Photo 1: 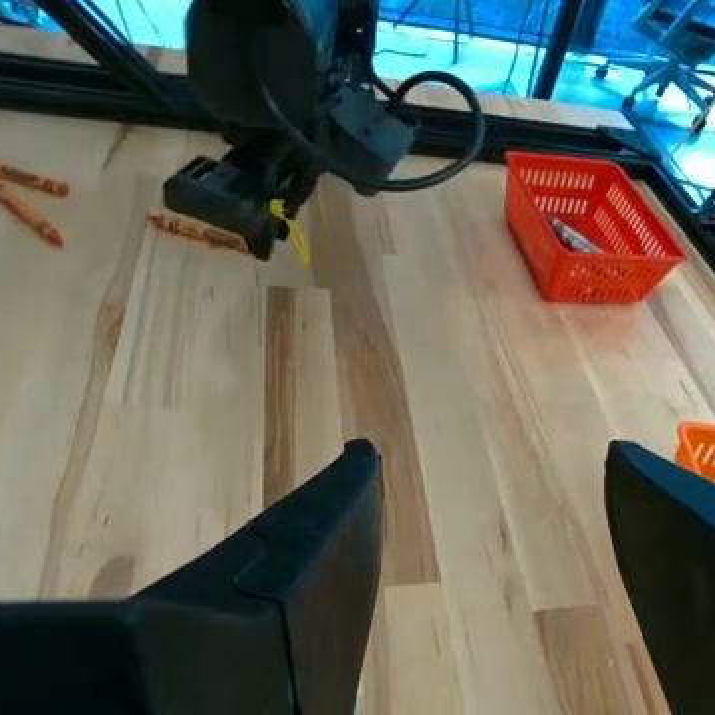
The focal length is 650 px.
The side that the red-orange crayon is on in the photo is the left.
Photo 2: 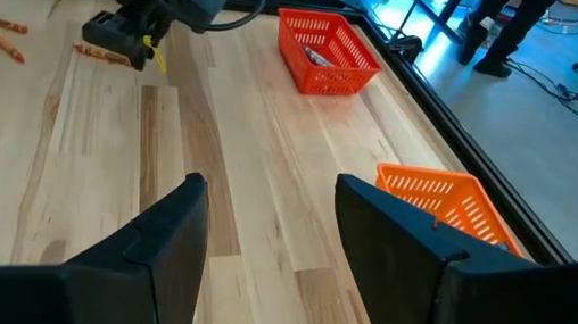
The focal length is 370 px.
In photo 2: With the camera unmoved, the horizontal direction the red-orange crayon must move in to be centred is right.
